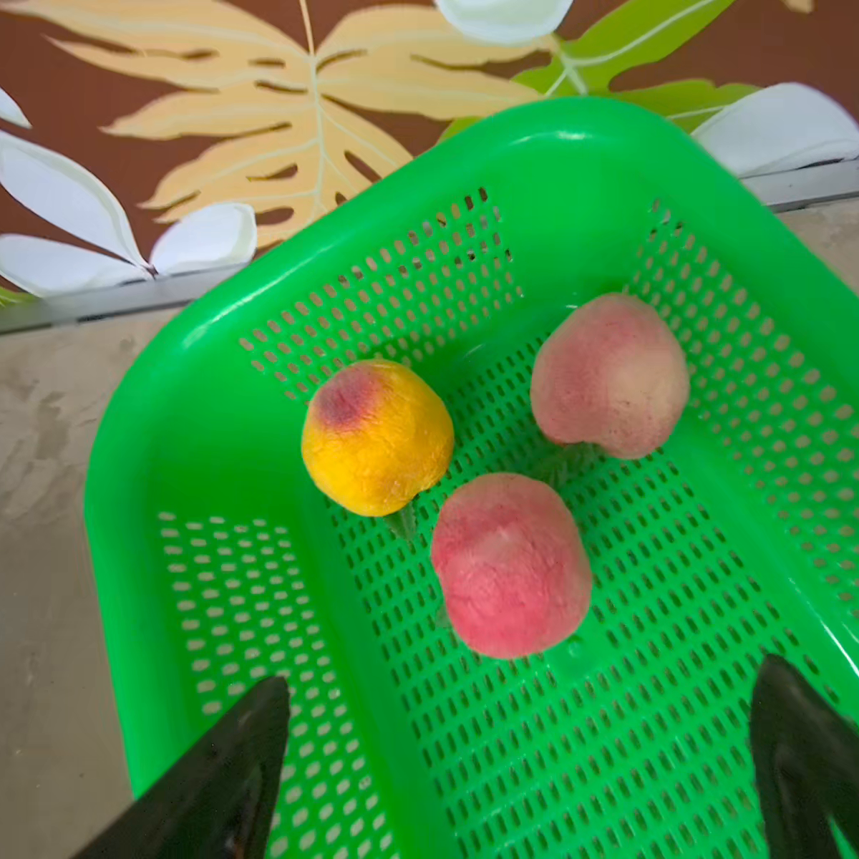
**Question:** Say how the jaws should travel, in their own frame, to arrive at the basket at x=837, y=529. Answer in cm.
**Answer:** Move the gripper 14 centimeters right, 3 centimeters down and 9 centimeters forward.

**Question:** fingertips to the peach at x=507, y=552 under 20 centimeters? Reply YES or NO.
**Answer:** YES.

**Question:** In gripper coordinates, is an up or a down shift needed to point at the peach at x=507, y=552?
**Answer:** To aim directly at the peach at x=507, y=552, the end effector must shift, in its own frame, down.

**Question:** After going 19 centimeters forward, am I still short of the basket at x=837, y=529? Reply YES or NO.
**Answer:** NO.

